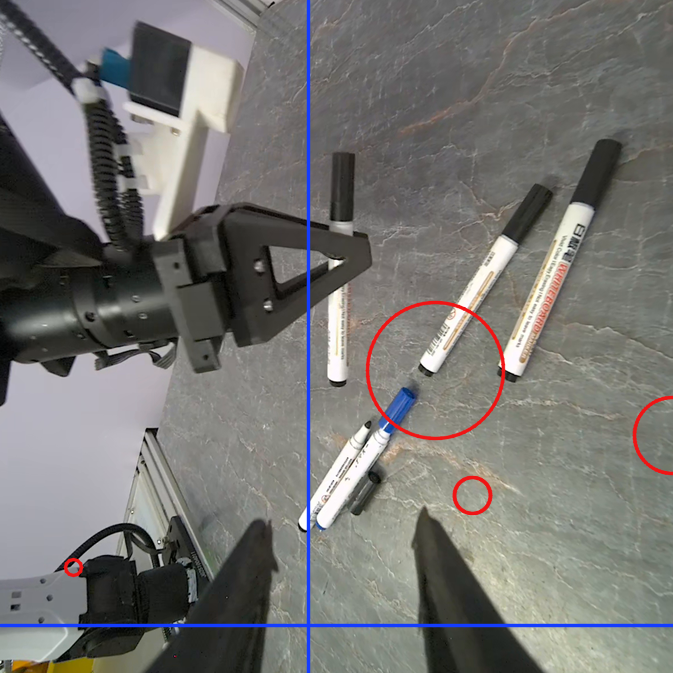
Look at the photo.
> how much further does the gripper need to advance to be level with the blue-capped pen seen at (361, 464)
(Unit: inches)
6.5 in.
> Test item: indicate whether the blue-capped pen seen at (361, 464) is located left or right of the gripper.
Right.
